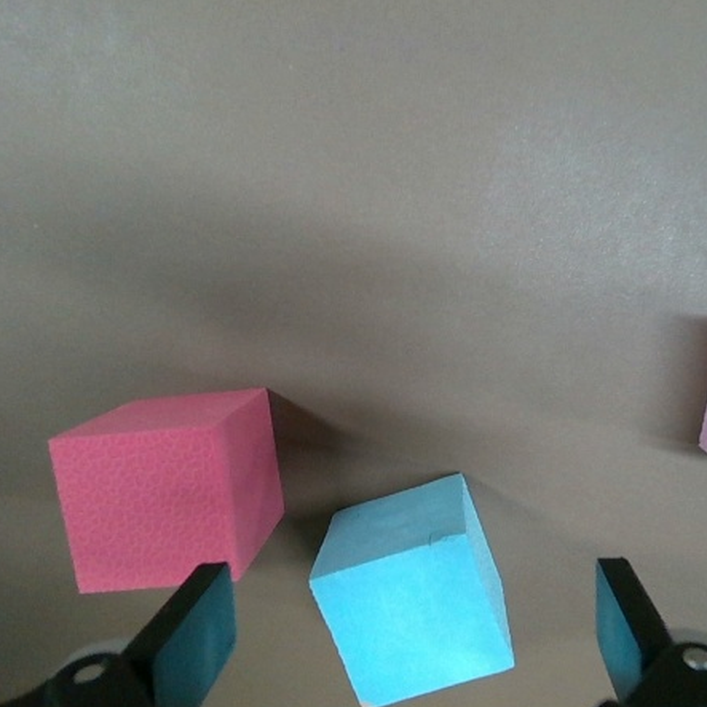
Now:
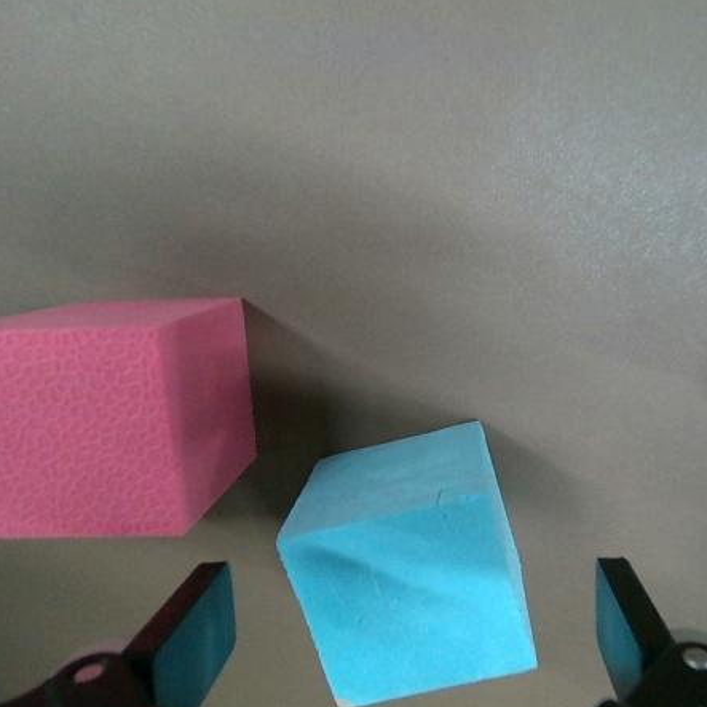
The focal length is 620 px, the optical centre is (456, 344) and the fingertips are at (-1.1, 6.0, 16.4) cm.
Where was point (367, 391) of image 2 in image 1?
[370, 455]
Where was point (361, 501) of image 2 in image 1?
[371, 546]
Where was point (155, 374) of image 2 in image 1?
[213, 461]
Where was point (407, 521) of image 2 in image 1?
[408, 559]
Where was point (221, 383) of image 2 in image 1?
[256, 459]
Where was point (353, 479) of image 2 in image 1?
[364, 527]
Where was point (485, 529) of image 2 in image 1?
[468, 561]
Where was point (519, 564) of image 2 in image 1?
[498, 584]
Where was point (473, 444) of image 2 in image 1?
[456, 493]
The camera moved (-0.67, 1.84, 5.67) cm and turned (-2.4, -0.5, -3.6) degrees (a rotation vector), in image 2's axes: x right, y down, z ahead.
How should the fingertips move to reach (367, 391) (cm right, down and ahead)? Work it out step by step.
Same point in image 1: (370, 455)
Lens distortion: small
Without the rotation = (370, 455) rotated by (2.4, 0.5, 3.6) degrees = (370, 423)
Shift in y = 423 − 391 = 32 px
Pixels from centre = 423 − 344 = 79 px
Depth = (focal length × move down − pixels from centre × move ahead) / shift = (620 × 1.84 − 79 × 5.67) / 32 = (1140.8 − 447.93) / 32 = 692.87 / 32 = 21.7 cm
Right of the camera = (x − centre x) × depth / focal length = (367 − 456) × 21.7 / 620 = -3.1 cm
Down from the camera = (y − centre y) × depth / focal length = (391 − 344) × 21.7 / 620 = 1.6 cm
From the fingertips = (right, down, depth) − fingertips = (-3.1, 1.6, 21.7) − (-1.1, 6.0, 16.4) = (-2.0, -4.4, 5.3) cm
Is that point where the fingertips would close? no
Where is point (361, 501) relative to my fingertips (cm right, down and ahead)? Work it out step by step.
Same point in image 1: (371, 546)
Lens distortion: small
Without the rotation = (371, 546) rotated by (2.4, 0.5, 3.6) degrees = (366, 512)
Shift in y = 512 − 501 = 11 px
Pixels from centre = 512 − 344 = 168 px
Depth = (focal length × move down − pixels from centre × move ahead) / shift = (620 × 1.84 − 168 × 5.67) / 11 = (1140.8 − 952.56) / 11 = 188.24 / 11 = 17.1 cm
Right of the camera = (x − centre x) × depth / focal length = (361 − 456) × 17.1 / 620 = -2.6 cm
Down from the camera = (y − centre y) × depth / focal length = (501 − 344) × 17.1 / 620 = 4.3 cm
From the fingertips = (right, down, depth) − fingertips = (-2.6, 4.3, 17.1) − (-1.1, 6.0, 16.4) = (-1.5, -1.7, 0.7) cm
Is that point where the fingertips would close? maybe
